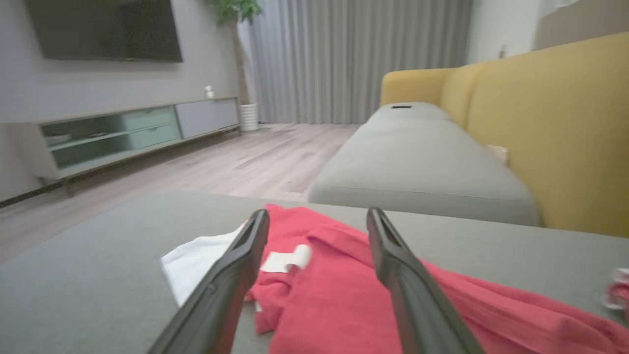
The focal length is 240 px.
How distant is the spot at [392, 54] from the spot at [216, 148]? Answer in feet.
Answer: My estimate is 8.3 ft.
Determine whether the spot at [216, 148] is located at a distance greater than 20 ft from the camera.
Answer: no
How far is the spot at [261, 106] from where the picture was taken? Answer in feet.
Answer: Approximately 13.3 ft.
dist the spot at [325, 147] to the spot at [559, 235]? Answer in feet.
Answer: Approximately 6.9 ft.
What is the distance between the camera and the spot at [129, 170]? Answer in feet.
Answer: 6.7 ft.
